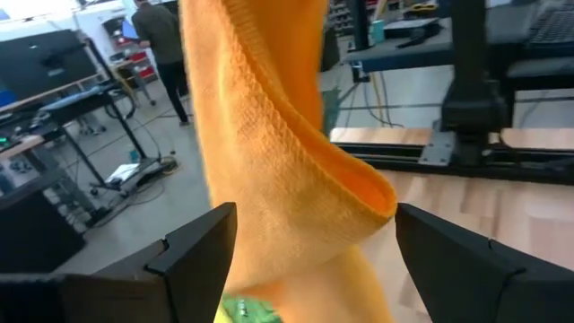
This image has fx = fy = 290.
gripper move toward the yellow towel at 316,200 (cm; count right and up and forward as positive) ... (-0.1, 0.8, -0.3)
